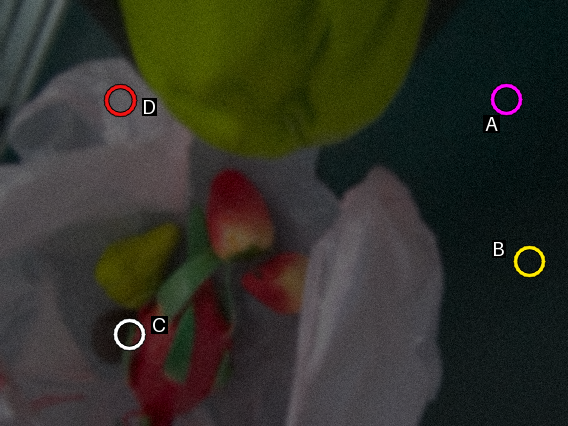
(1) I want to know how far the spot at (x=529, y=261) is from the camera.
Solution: ~0.250m
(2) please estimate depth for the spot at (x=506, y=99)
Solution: ~0.237m
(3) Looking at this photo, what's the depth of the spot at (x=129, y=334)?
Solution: ~0.298m
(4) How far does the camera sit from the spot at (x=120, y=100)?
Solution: ~0.169m
